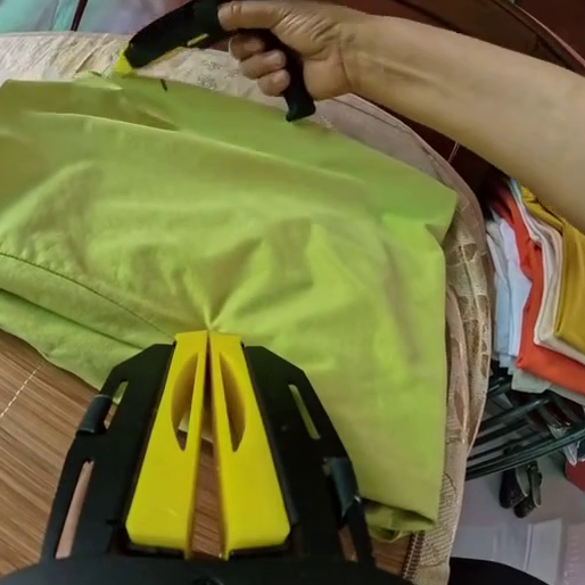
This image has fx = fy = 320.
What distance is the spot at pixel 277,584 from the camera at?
41 millimetres or so.
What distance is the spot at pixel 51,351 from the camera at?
134 millimetres or so.
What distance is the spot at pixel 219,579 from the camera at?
39 millimetres or so.
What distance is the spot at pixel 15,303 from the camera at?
142 millimetres or so.
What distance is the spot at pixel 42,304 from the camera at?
145 millimetres or so.
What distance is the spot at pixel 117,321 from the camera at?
155 millimetres or so.
